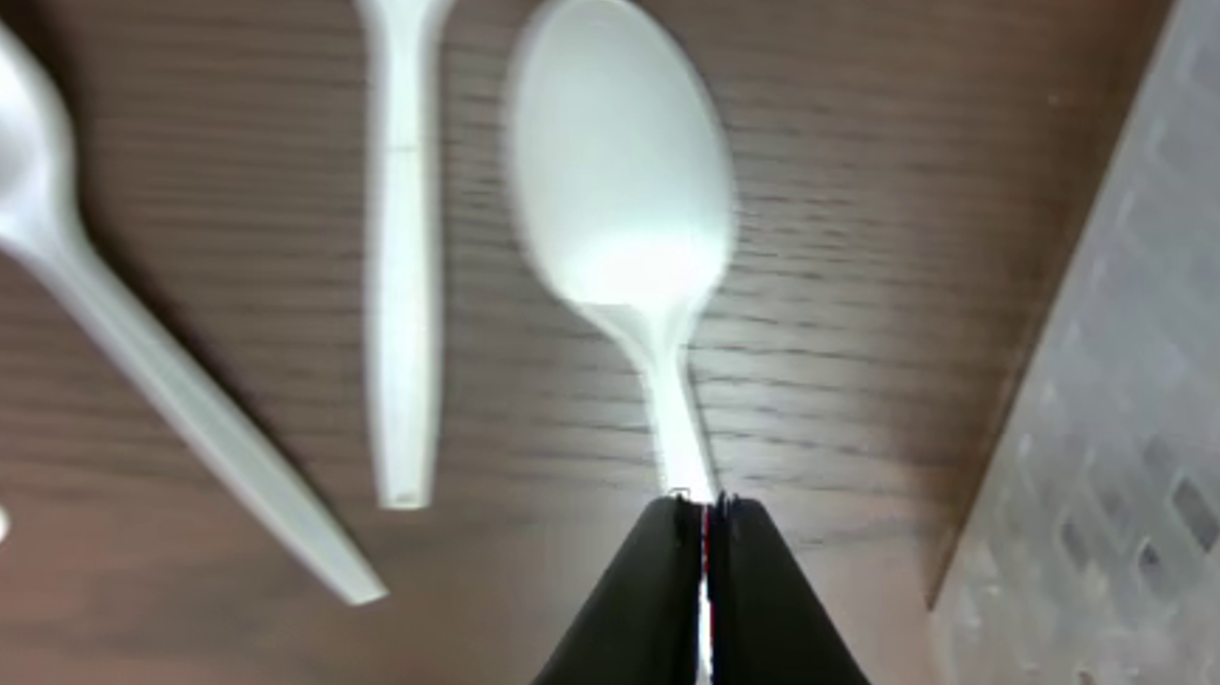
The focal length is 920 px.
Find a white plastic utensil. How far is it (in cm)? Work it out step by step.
Pixel: (615, 139)
Edge pixels: (529, 255), (734, 237)
Span in pixels = √((734 − 529)² + (255 − 237)²) = 206 px
Real span ≈ 3.7 cm
Depth = focal length × real span / span in pixels = 920 × 3.7 / 206 = 16.5 cm
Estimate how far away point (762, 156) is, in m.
0.162
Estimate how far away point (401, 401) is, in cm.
17.7
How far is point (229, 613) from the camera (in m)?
0.200
